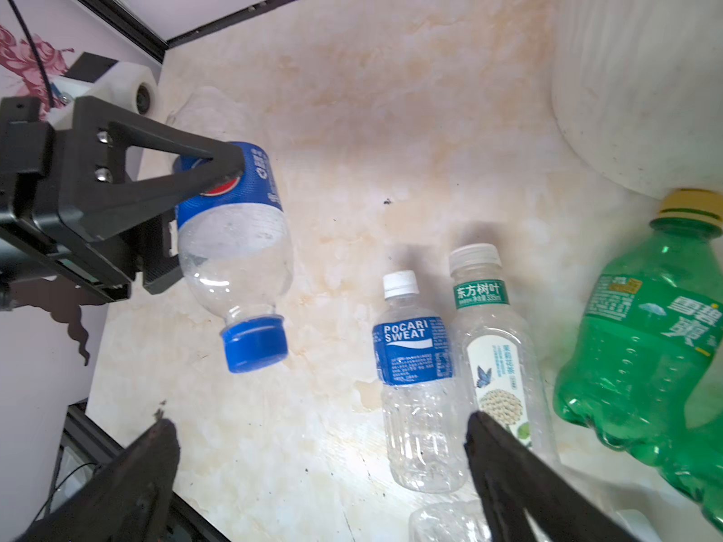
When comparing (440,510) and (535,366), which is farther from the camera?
(440,510)

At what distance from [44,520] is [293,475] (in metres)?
0.34

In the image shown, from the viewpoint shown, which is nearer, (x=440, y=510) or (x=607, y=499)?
(x=607, y=499)

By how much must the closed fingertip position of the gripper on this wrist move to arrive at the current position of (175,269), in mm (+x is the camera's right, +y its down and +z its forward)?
(-103, -47, 81)

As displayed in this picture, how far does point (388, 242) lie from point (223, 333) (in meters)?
0.23

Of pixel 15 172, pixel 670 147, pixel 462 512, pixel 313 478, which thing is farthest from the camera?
pixel 313 478

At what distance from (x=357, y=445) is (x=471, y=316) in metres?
0.18

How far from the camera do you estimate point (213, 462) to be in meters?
0.39

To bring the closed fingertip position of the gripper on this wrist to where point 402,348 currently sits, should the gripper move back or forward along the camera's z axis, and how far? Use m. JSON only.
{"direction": "forward", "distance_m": 0.162}

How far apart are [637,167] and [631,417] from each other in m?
0.15

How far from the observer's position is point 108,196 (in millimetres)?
118

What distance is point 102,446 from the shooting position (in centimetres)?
48.6

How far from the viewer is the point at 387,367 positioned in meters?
0.26

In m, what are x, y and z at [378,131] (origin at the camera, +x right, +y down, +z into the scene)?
(0.018, -0.155, 0.358)

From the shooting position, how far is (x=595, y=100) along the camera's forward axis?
0.21 meters

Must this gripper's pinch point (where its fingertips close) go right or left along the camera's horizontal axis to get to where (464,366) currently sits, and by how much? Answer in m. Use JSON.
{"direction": "right", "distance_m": 0.088}

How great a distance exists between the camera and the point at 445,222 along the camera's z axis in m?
0.32

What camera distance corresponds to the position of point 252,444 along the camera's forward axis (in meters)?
0.37

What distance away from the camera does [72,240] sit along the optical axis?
0.12 metres

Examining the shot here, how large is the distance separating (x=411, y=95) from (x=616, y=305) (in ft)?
0.87

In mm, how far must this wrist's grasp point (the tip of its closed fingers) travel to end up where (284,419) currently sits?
302

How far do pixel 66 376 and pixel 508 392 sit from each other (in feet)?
2.50

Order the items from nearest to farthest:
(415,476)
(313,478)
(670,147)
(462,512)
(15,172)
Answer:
(15,172) → (670,147) → (415,476) → (462,512) → (313,478)

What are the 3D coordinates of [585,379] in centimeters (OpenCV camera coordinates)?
(14.4, 6.5, 22.3)

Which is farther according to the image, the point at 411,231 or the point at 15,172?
the point at 411,231

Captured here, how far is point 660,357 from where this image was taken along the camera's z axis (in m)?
0.20

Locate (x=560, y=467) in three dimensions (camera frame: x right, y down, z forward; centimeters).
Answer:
(15.1, 14.2, 26.5)
